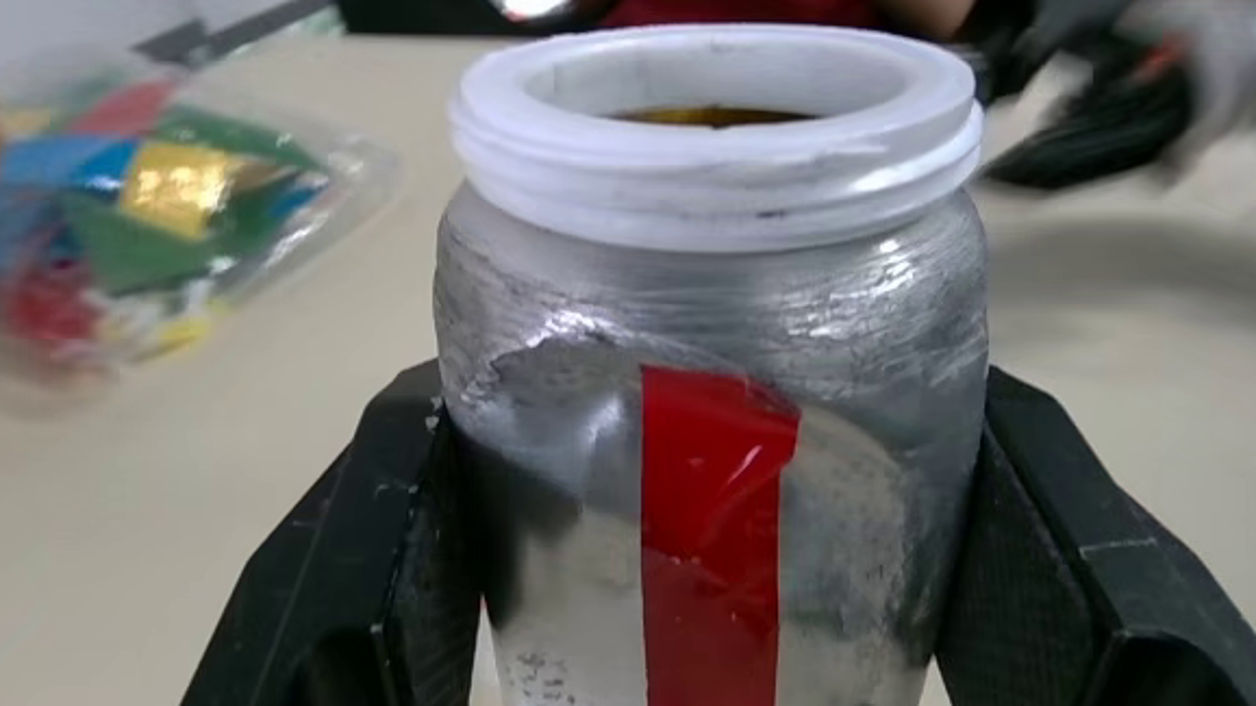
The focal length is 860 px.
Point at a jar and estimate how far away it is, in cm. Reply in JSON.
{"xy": [716, 335], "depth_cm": 6.0}
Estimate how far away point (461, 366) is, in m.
0.071
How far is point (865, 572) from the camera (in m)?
0.068
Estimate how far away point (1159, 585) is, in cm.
5.9
